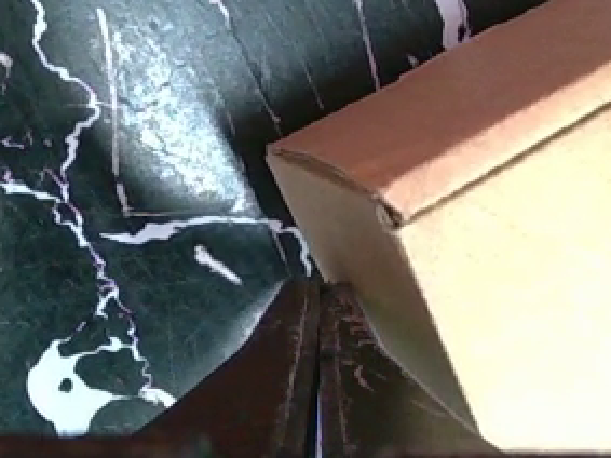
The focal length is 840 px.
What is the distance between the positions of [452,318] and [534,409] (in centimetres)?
2.2

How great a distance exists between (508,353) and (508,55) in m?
0.05

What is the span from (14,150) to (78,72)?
0.02 metres

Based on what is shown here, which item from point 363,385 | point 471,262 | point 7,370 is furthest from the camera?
point 7,370

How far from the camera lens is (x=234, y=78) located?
153 millimetres

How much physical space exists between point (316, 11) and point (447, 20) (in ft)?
0.09

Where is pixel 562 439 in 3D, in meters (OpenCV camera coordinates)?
(0.039, 0.032, 0.129)

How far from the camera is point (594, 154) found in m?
0.12

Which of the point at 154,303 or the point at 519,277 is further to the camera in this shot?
the point at 154,303

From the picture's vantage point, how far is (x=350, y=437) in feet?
0.26

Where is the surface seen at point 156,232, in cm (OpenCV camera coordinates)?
(-2.7, 0.0, 15.4)

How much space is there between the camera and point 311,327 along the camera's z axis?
0.12 m

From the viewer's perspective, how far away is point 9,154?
0.468 feet

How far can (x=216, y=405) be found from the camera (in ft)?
0.29

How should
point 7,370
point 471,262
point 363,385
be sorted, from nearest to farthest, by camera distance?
point 363,385 < point 471,262 < point 7,370

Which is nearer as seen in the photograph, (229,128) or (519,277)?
(519,277)

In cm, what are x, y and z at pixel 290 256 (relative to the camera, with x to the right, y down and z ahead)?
(-0.3, 0.5, 16.4)

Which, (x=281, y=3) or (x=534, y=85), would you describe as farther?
(x=281, y=3)

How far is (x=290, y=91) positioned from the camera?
157 millimetres

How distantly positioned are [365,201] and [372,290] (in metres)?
0.03

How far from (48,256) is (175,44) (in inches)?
1.70

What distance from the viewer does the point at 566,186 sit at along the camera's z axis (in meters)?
0.12

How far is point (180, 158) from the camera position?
0.501 ft
